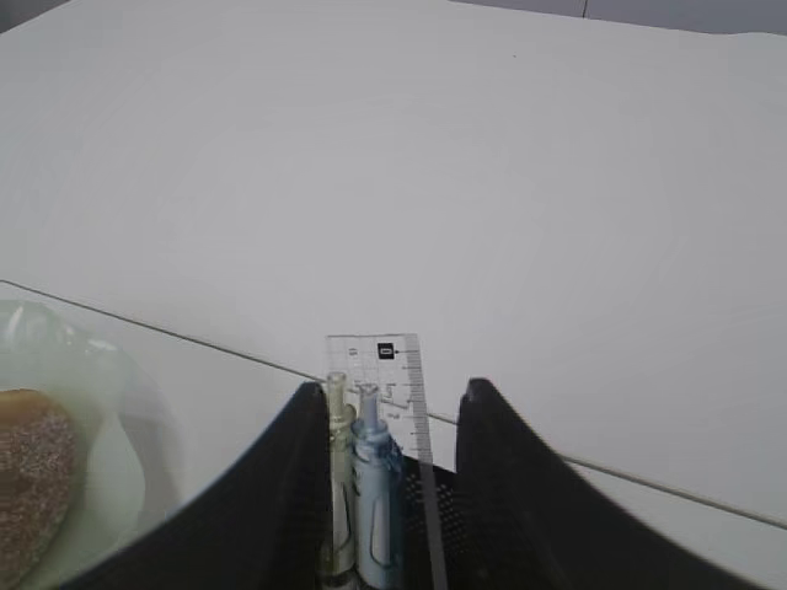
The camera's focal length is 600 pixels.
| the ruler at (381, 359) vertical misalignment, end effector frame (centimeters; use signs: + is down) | 2 |
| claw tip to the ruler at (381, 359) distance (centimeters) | 5 |
